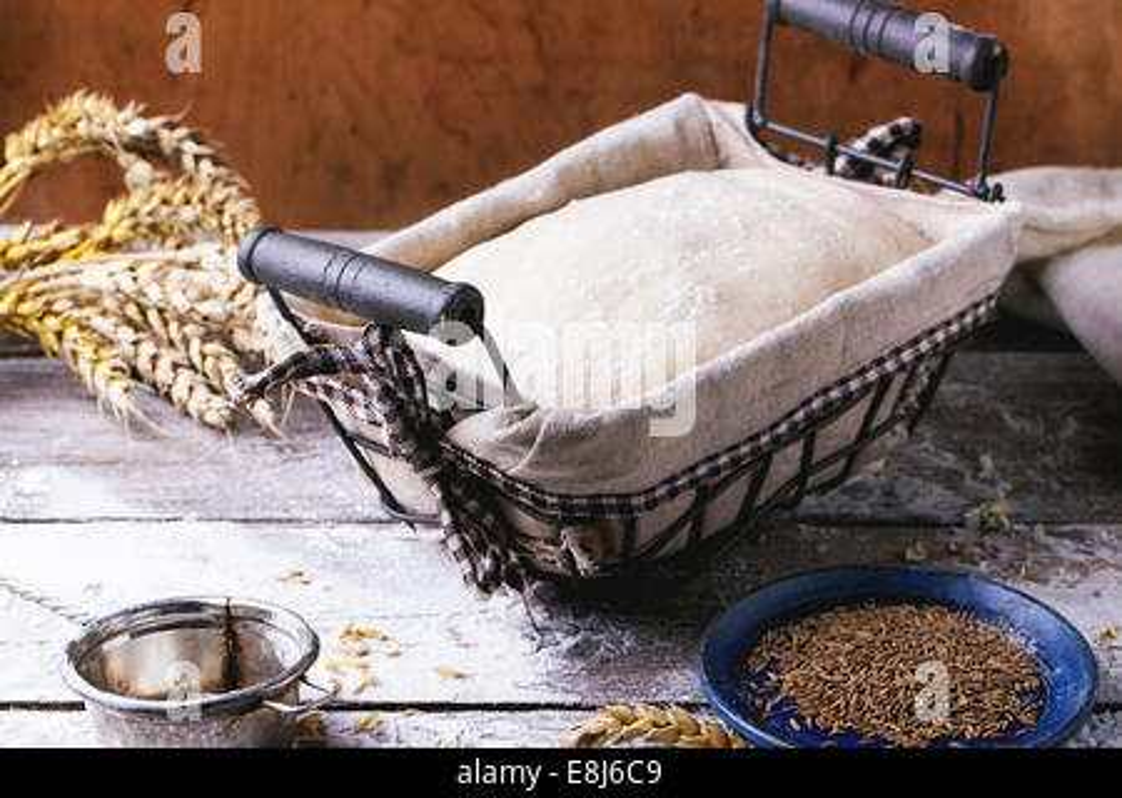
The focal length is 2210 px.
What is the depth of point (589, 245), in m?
0.855
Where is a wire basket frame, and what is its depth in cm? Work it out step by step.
Location: (749, 475)
Endpoints: (390, 514), (988, 320)
Apparent size = √((988 − 390)² + (514 − 320)²) = 629 px
Real size ≈ 23.7 cm
Distance = focal length × real size ÷ apparent size = 2210 × 23.7 ÷ 629 = 83.3 cm
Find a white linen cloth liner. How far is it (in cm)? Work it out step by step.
Location: (731, 375)
Endpoints: (287, 345), (1011, 260)
Apparent size = √((1011 − 287)² + (345 − 260)²) = 729 px
Real size ≈ 27.0 cm
Distance = focal length × real size ÷ apparent size = 2210 × 27.0 ÷ 729 = 81.9 cm
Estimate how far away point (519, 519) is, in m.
0.790
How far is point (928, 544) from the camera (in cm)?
89.9
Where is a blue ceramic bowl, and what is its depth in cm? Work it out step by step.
Location: (898, 587)
Endpoints: (704, 642), (1093, 657)
Apparent size = √((1093 − 704)² + (657 − 642)²) = 389 px
Real size ≈ 14.1 cm
Distance = focal length × real size ÷ apparent size = 2210 × 14.1 ÷ 389 = 80.1 cm
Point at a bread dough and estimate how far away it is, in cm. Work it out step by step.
Location: (671, 275)
Endpoints: (442, 350), (911, 225)
Apparent size = √((911 − 442)² + (350 − 225)²) = 485 px
Real size ≈ 18.5 cm
Distance = focal length × real size ÷ apparent size = 2210 × 18.5 ÷ 485 = 84.3 cm
